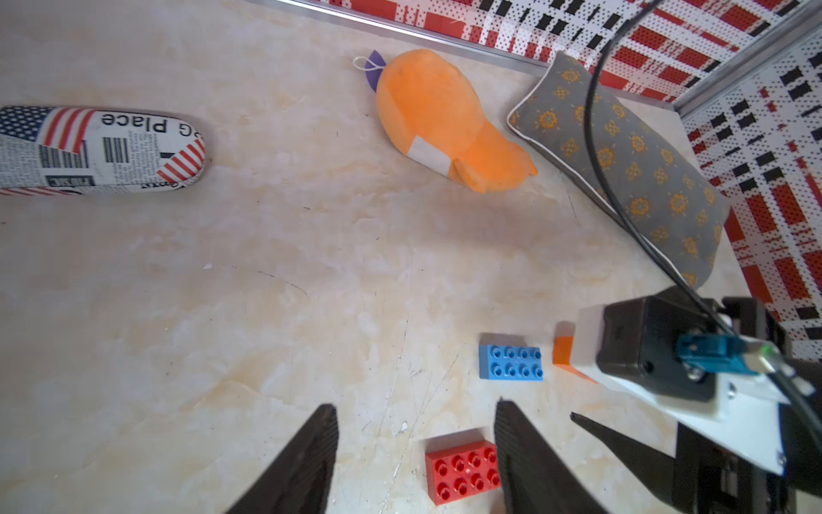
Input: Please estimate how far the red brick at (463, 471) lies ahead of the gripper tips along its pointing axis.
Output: 80 mm
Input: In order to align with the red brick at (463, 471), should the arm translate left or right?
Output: right
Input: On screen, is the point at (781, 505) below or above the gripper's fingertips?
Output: below
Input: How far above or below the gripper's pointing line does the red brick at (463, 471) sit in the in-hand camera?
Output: 180 mm down
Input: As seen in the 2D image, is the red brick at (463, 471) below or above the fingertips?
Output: below
